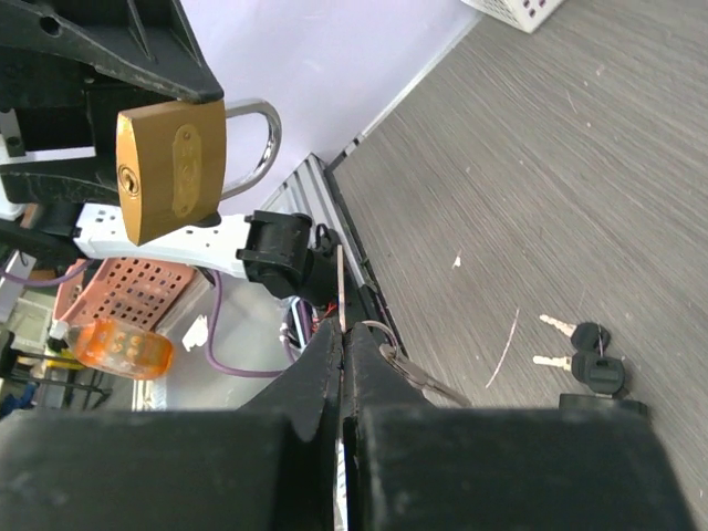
- i need the depth for the spot at (376, 166)
In cm, please.
- ~70.7 cm
- i need the depth for the spot at (82, 138)
In cm, please.
- ~28.5 cm
- i need the depth for the spot at (32, 352)
In cm, please.
- ~342.7 cm
- i need the depth for the thin silver key @ (340, 282)
In cm, please.
- ~59.8 cm
- i need the depth for the spot at (285, 202)
In cm, please.
- ~84.2 cm
- i need the depth for the spot at (558, 283)
In cm, please.
- ~43.0 cm
